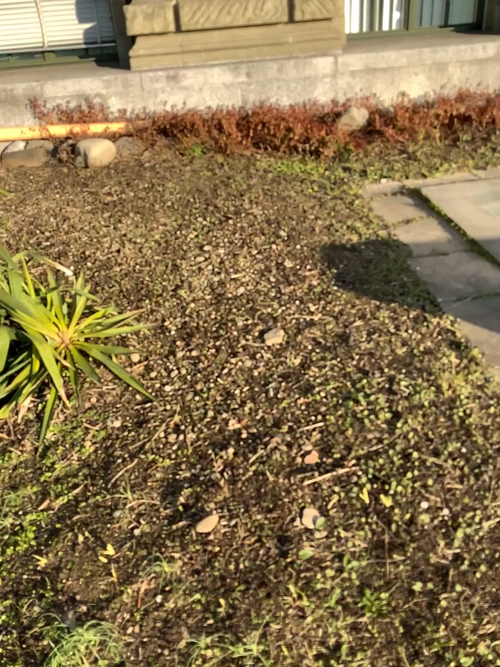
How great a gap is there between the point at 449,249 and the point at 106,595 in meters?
2.41

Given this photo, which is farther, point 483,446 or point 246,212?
point 246,212

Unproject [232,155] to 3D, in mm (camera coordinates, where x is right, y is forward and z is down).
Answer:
(-138, 4786, -1421)

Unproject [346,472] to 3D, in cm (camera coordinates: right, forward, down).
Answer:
(28, 175, 40)

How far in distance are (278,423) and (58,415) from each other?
2.49 ft

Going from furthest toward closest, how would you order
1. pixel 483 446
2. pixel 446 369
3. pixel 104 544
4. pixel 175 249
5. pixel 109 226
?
pixel 109 226 → pixel 175 249 → pixel 446 369 → pixel 483 446 → pixel 104 544

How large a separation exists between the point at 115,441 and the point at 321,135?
142 inches

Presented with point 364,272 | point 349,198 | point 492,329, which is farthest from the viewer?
point 349,198

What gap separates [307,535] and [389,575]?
8.8 inches

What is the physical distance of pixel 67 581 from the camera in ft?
4.99

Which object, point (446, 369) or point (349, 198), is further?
point (349, 198)

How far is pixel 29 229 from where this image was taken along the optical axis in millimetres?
3599

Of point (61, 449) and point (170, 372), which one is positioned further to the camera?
point (170, 372)

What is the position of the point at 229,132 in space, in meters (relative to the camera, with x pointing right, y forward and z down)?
(-0.17, 4.95, -1.66)

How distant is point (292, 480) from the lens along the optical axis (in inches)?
68.2

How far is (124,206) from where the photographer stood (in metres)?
3.87

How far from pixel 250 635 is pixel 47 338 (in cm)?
128

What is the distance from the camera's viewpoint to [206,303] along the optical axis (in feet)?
8.85

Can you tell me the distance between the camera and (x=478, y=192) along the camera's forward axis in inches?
148

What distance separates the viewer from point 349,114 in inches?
193

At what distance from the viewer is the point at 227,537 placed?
1.58m

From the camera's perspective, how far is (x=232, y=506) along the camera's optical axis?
1663 millimetres

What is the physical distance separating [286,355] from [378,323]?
1.47 ft
